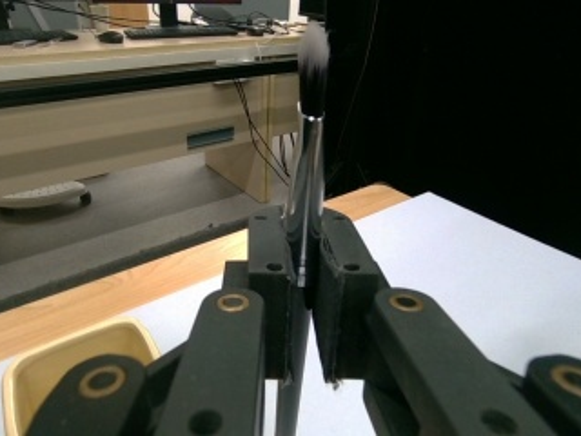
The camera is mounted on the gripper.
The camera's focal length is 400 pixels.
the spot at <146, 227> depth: 1.643m
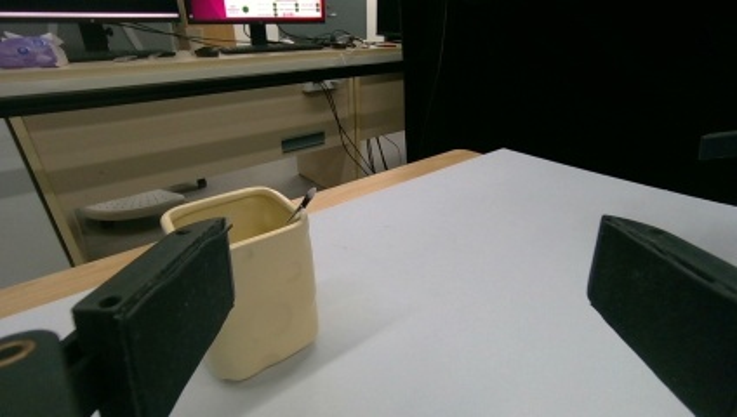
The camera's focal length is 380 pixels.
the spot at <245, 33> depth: 1.798m
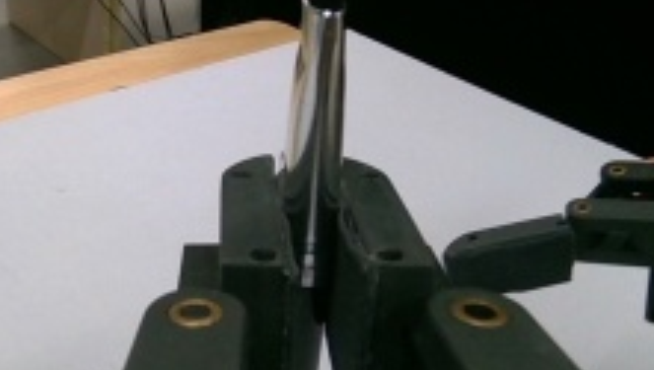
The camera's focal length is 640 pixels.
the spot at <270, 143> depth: 0.450m
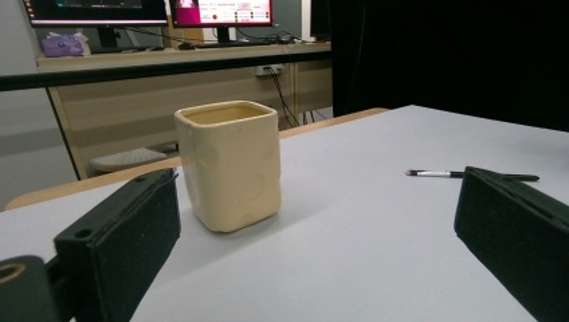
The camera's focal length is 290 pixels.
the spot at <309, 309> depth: 0.201m
